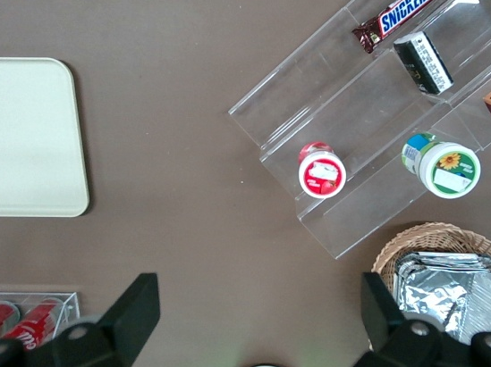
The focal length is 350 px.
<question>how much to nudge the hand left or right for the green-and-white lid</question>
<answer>right: 0.17 meters</answer>
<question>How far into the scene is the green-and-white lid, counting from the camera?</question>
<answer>0.34 meters</answer>
